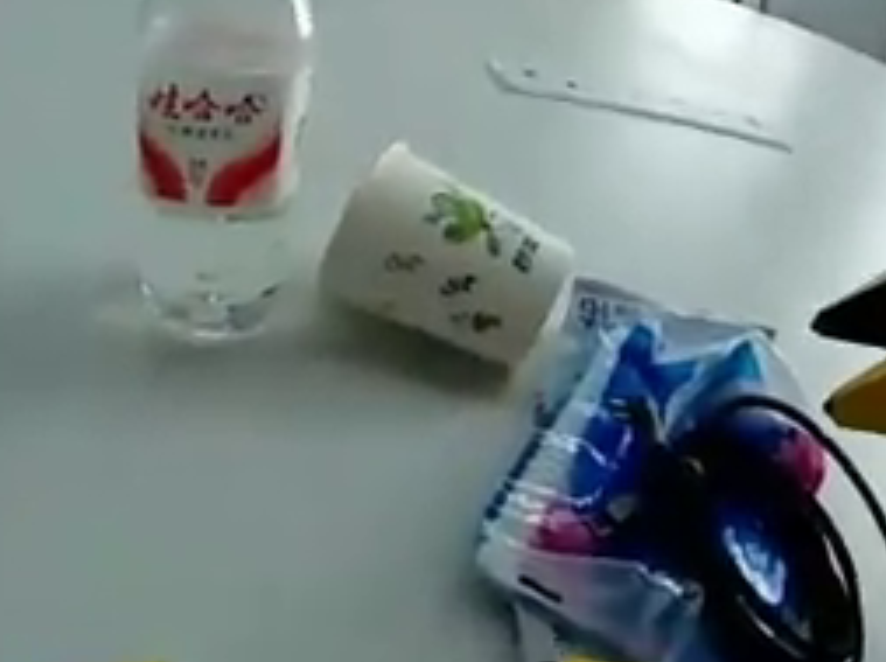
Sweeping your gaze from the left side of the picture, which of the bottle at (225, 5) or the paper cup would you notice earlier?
The bottle
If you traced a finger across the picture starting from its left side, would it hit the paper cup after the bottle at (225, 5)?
Yes
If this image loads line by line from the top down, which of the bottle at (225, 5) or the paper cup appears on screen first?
The bottle
